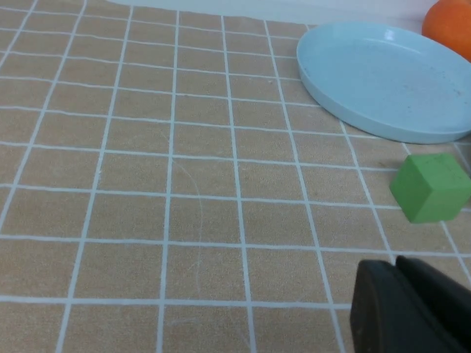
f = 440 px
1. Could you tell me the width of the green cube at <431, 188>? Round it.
2 in
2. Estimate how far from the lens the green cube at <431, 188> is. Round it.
11 in
